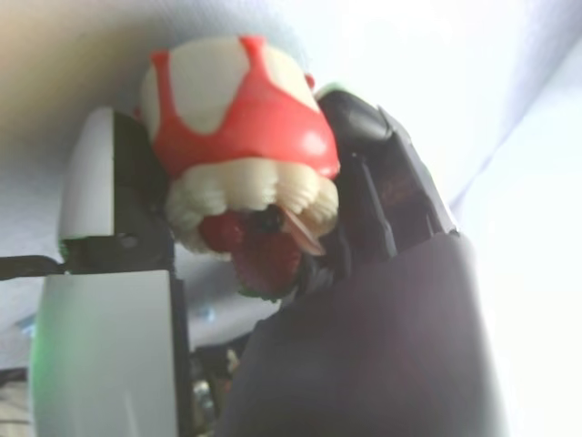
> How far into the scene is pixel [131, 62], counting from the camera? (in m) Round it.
I'd estimate 0.10 m.
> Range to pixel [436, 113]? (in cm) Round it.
Around 21 cm.
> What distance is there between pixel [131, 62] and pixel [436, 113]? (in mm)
I'd say 186 mm.
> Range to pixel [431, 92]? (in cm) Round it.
Roughly 18 cm from the viewpoint.
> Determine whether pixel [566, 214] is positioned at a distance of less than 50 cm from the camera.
yes
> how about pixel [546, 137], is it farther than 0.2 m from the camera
yes
